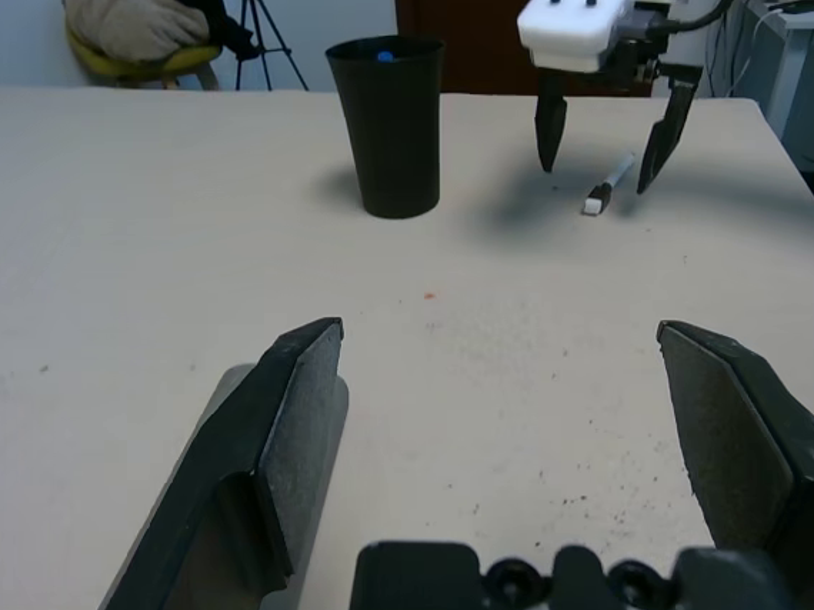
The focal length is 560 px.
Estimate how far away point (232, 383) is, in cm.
23.7
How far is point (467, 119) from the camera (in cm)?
58.5
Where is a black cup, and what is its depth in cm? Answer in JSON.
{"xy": [387, 76], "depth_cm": 33.9}
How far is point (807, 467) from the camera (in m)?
0.070
